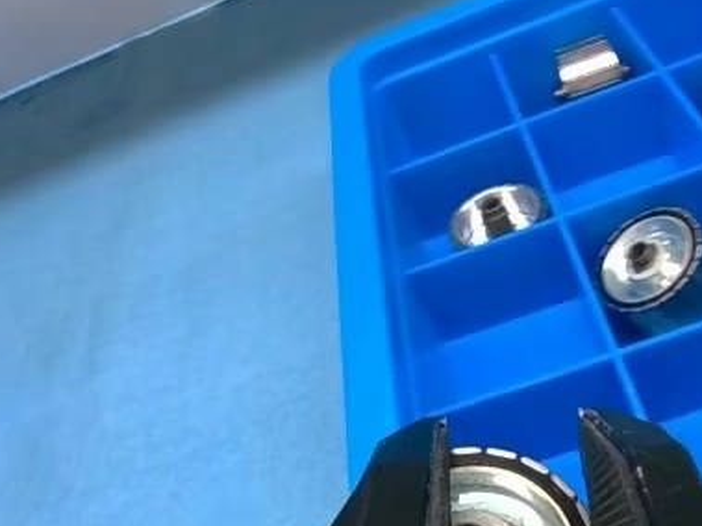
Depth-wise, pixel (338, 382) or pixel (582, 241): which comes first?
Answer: pixel (582, 241)
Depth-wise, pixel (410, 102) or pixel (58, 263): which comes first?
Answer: pixel (410, 102)
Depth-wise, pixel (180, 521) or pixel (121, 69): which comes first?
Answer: pixel (180, 521)
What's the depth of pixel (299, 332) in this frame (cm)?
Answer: roughly 28.7 cm
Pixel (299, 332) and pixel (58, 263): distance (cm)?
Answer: roughly 18.0 cm
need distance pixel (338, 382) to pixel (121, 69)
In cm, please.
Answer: roughly 38.9 cm
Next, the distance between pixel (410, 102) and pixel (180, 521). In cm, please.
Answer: roughly 17.8 cm
